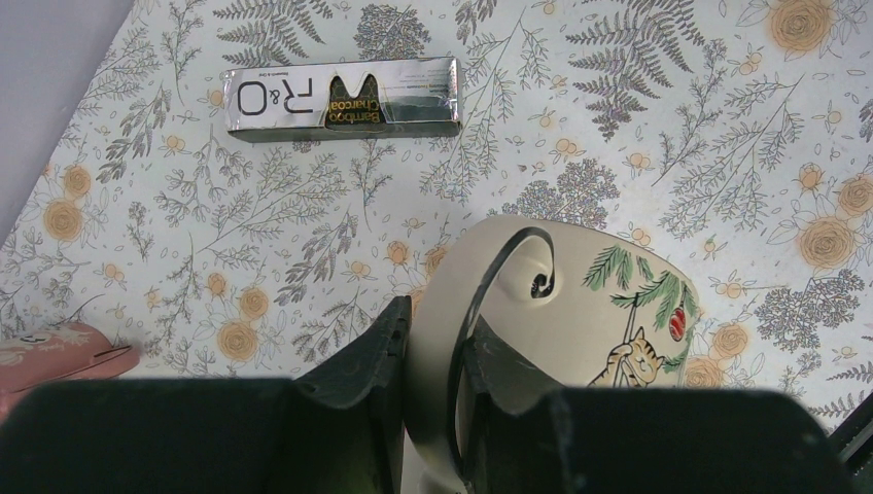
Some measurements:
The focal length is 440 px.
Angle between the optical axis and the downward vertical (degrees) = 8°
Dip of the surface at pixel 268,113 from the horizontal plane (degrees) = 1°
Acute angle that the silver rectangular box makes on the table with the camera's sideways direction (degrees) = 1°
